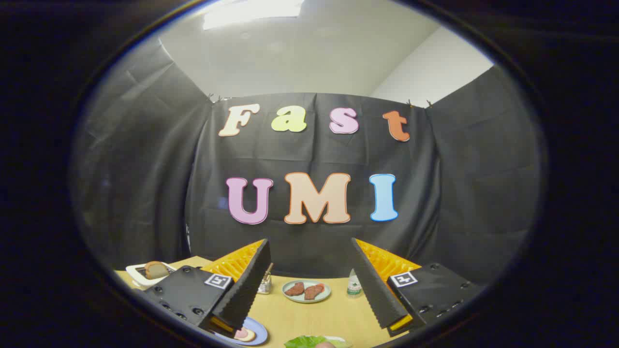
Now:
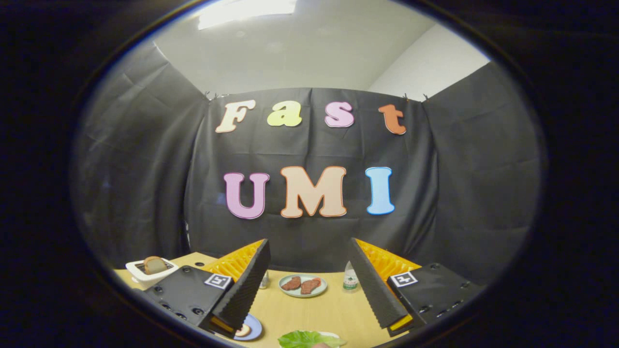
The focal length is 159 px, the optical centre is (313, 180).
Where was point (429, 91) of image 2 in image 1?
[432, 97]
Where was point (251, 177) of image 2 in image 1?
[254, 182]
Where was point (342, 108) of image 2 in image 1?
[347, 114]
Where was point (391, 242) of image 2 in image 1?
[395, 248]
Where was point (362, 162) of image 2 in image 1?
[367, 169]
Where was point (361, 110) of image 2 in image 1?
[366, 117]
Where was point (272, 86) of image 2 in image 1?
[276, 90]
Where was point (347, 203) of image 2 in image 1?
[351, 209]
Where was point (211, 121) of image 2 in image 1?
[214, 124]
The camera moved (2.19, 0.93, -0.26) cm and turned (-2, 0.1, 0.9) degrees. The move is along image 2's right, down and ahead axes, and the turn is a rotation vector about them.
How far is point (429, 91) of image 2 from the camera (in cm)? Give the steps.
Same point in image 1: (432, 97)
Lens distortion: too large to triangulate
Depth ≈ 93.6 cm
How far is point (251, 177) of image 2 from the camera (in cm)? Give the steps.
Same point in image 1: (254, 182)
Lens distortion: small
Corrected for the turn = (254, 182) rotated by (2, -0.1, -0.9) degrees = (254, 177)
Parallax in x = 254 - 251 = 3 px, too small to triangulate
Depth ≈ 87.2 cm
